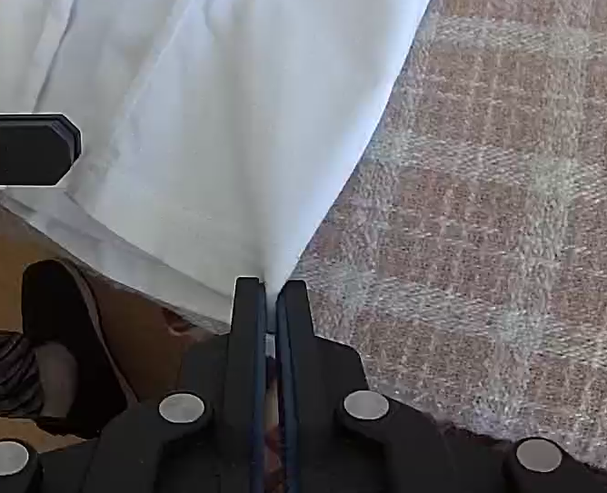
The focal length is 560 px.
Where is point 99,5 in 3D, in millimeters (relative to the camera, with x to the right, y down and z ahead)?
(-92, -108, 227)

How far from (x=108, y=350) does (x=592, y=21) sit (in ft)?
2.055

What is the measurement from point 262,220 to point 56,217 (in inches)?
3.63

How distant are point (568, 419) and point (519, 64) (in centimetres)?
10.1

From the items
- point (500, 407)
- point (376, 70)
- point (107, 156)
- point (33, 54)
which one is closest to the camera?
point (500, 407)

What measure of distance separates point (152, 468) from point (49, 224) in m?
0.164

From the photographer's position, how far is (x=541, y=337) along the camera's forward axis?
138 millimetres

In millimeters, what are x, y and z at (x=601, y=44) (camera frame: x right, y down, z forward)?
(89, -56, 142)

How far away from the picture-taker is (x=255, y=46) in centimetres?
17.2

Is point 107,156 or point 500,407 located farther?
point 107,156

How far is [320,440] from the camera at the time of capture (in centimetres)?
7.9

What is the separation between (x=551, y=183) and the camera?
14.3cm

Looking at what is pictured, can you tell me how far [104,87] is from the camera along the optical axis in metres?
0.209

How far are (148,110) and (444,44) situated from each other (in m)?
0.100

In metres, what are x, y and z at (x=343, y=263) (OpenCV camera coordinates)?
(0.012, 0.005, 0.165)

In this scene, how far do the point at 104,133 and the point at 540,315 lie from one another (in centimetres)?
15.9

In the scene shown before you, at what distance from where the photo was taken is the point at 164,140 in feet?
0.591

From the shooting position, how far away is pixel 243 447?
0.246ft

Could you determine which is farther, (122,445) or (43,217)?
(43,217)

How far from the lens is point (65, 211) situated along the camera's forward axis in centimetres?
19.9

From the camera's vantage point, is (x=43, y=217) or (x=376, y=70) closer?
(x=376, y=70)

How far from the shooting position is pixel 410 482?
6.7 centimetres

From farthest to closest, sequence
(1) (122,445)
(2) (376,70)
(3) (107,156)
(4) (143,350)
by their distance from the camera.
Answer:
1. (4) (143,350)
2. (3) (107,156)
3. (2) (376,70)
4. (1) (122,445)
